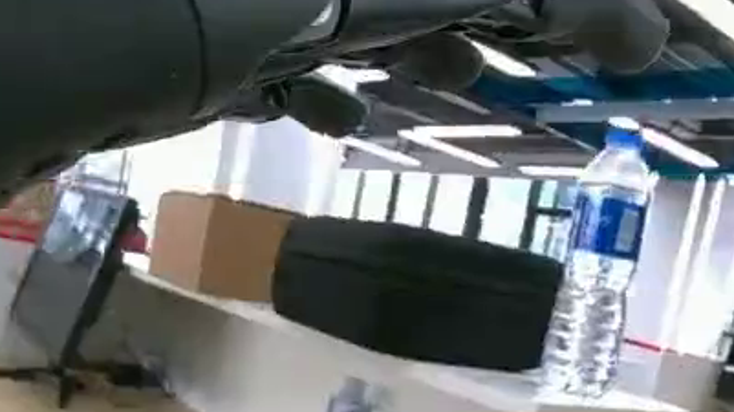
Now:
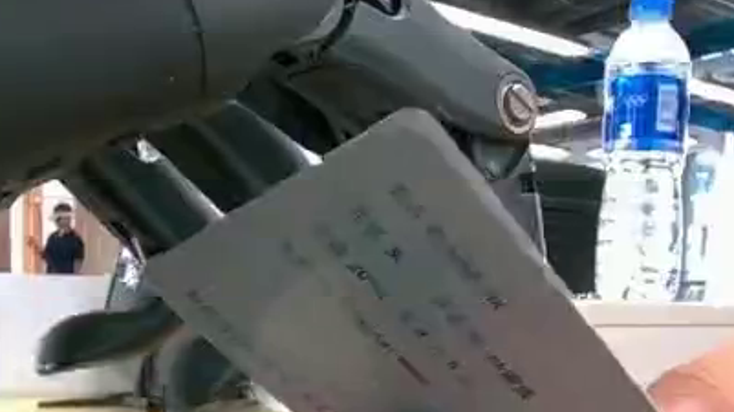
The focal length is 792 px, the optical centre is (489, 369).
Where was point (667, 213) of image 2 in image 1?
[613, 319]
